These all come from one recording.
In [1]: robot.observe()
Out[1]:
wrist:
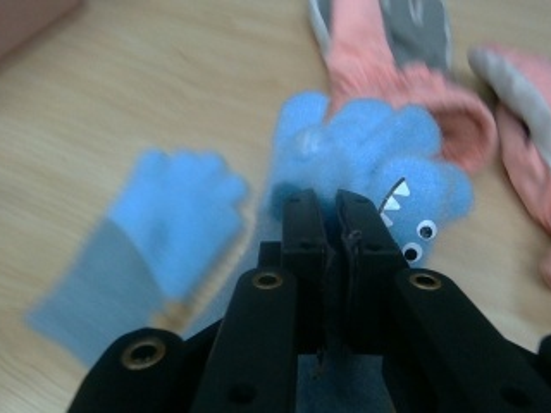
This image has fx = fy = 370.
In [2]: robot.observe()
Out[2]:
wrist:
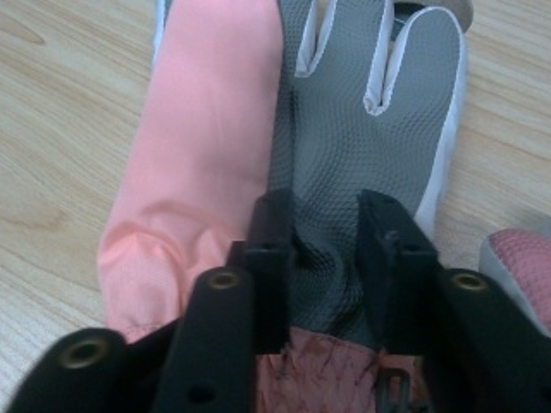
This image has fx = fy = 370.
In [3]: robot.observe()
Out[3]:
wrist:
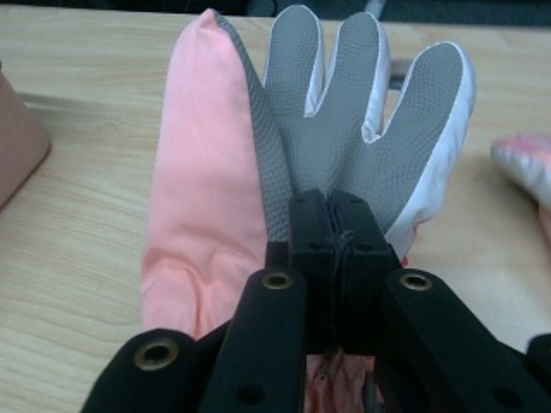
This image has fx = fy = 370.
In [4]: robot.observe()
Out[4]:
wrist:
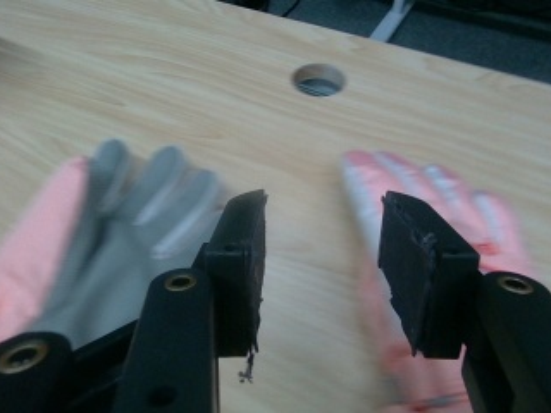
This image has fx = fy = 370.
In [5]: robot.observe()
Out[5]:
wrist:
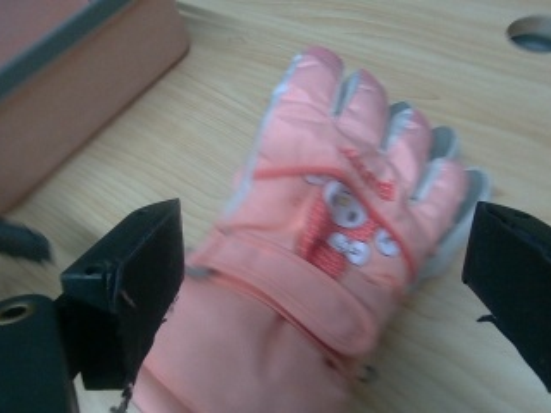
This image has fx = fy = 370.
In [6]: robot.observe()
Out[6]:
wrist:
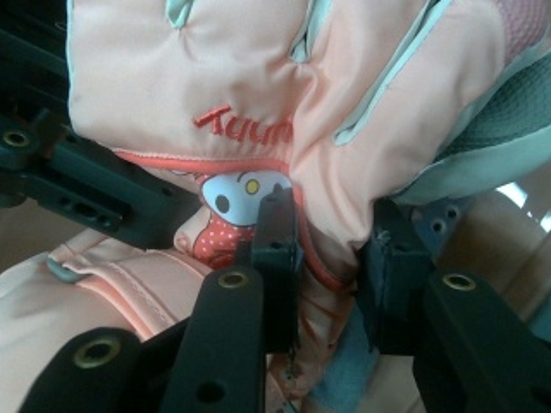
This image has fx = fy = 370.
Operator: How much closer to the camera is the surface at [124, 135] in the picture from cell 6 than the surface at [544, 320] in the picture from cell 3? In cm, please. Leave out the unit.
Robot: 9.3
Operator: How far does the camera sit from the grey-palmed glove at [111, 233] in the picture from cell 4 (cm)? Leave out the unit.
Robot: 21.0
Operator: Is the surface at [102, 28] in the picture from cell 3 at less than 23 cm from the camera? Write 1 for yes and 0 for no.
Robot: 0
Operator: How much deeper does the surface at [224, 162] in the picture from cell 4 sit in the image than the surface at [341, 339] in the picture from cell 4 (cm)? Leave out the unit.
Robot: 7.9
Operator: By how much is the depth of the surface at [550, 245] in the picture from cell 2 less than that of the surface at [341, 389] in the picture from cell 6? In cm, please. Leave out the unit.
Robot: 5.0
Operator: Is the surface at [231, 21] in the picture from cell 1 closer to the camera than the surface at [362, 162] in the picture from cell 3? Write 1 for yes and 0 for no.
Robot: 0
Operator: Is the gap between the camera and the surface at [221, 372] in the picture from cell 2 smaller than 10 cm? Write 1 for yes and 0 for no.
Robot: 1
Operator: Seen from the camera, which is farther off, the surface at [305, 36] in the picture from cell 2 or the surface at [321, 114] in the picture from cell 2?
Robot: surface at [305, 36] in the picture from cell 2
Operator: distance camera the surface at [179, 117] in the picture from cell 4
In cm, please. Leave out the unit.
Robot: 31.6
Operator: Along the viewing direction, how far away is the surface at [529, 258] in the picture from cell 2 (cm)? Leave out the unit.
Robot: 8.6
